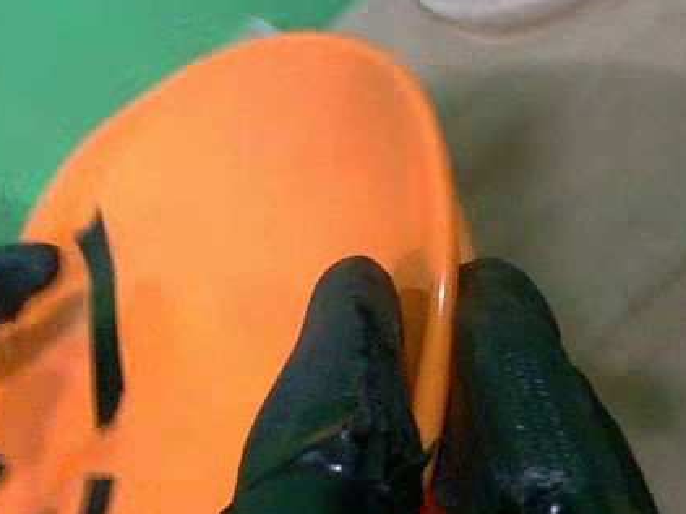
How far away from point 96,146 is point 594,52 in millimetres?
177

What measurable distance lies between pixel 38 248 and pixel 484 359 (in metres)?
0.20

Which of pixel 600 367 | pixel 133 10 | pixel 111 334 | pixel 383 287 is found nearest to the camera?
pixel 383 287

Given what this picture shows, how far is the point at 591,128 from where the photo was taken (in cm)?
21.0

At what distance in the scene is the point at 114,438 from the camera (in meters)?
0.20

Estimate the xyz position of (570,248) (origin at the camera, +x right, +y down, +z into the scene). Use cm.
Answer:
(6.9, -0.3, 19.7)

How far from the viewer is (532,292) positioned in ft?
0.28

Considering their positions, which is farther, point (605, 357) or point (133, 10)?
point (133, 10)

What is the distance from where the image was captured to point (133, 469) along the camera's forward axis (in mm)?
186

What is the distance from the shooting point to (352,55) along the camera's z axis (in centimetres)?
13.8

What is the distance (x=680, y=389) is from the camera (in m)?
0.16

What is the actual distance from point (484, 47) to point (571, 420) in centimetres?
21.7

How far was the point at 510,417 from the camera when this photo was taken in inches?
2.55

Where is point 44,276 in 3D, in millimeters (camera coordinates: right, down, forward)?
(-103, 7, 232)

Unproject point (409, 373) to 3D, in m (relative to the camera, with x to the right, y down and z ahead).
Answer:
(0.008, 0.014, 0.079)

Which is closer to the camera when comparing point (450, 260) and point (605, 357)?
point (450, 260)

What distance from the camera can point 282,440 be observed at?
0.07 metres

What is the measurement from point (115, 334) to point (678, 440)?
171 millimetres

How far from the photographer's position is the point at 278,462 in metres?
0.06

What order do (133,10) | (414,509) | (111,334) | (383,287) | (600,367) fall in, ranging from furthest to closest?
1. (133,10)
2. (111,334)
3. (600,367)
4. (383,287)
5. (414,509)

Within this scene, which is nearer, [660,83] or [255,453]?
[255,453]

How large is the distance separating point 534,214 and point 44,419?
0.17m

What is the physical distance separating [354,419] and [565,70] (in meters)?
0.20
